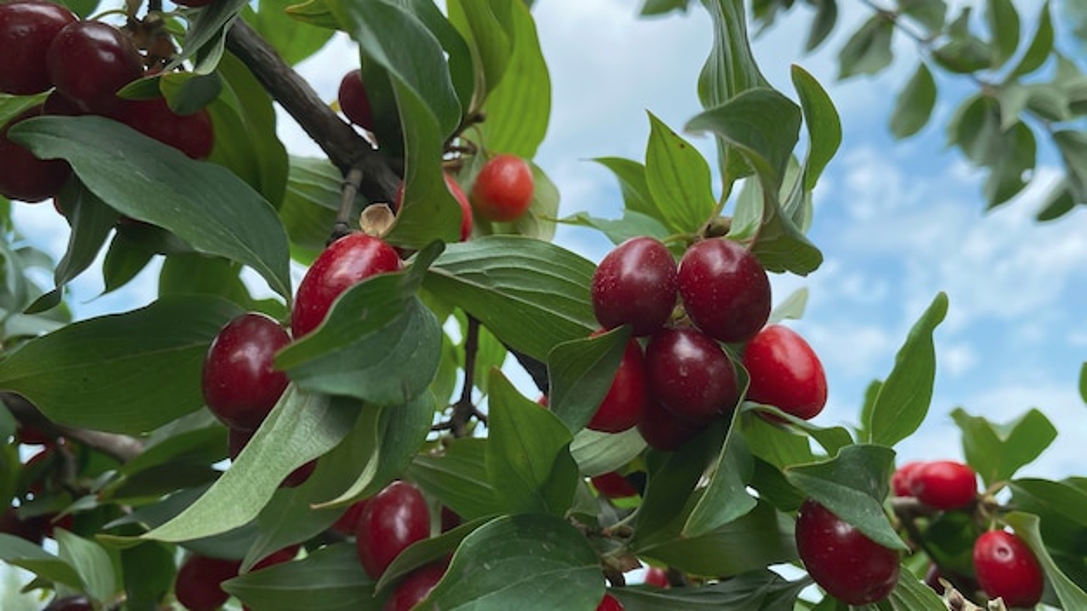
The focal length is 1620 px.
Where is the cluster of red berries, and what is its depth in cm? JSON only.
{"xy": [695, 341], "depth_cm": 26.5}
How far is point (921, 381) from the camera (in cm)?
28.0
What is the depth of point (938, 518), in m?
0.40
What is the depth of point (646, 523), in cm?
27.7
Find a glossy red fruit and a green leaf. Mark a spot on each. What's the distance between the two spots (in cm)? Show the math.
Glossy red fruit: pixel (245, 370), depth ≈ 25.5 cm
Green leaf: pixel (172, 190), depth ≈ 26.6 cm
Gap in the image plane ≈ 3.2 cm
Depth gap = 26.6 - 25.5 = 1.1 cm
Straight-line distance = sqrt(gap in the image plane^2 + depth gap^2) = sqrt(3.2^2 + 1.1^2) = 3.4 cm
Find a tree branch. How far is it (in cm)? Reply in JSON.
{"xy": [313, 113], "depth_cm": 31.2}
